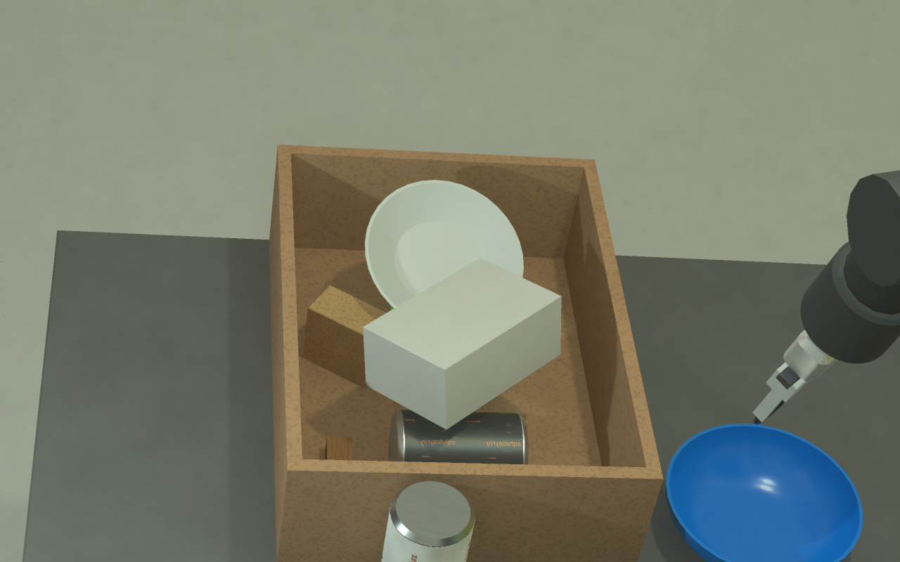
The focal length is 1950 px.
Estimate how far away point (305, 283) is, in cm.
184.2
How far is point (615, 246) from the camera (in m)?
2.91
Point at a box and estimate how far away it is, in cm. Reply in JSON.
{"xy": [462, 342], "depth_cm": 159.1}
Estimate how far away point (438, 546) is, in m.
1.48
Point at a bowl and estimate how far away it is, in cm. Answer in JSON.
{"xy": [761, 497], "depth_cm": 171.3}
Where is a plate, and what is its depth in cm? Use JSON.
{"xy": [435, 237], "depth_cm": 176.7}
